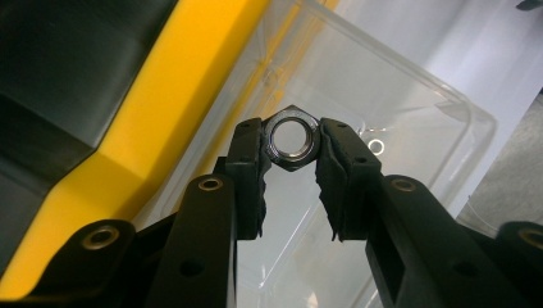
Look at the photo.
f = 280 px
I want to know how far the spot at (379, 270) is from the camera.
Options: 80 cm | 8 cm | 36 cm | 17 cm
8 cm
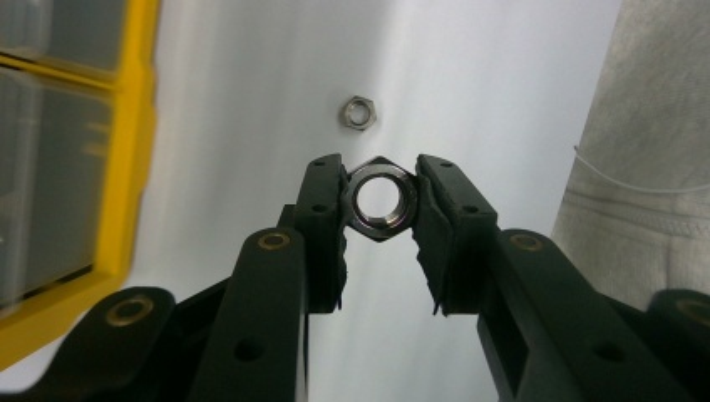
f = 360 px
I want to know how far the nut at (382, 200) is from the camera.
Options: 13 cm | 25 cm
25 cm
